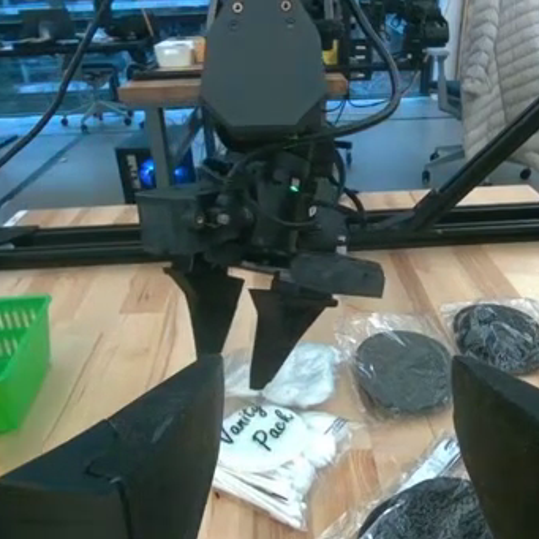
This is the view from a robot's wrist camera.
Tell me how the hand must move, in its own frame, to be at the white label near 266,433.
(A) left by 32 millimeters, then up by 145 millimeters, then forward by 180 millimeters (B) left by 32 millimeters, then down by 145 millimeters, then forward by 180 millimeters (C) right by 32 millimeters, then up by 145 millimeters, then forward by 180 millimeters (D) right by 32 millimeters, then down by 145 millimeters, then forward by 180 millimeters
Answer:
B
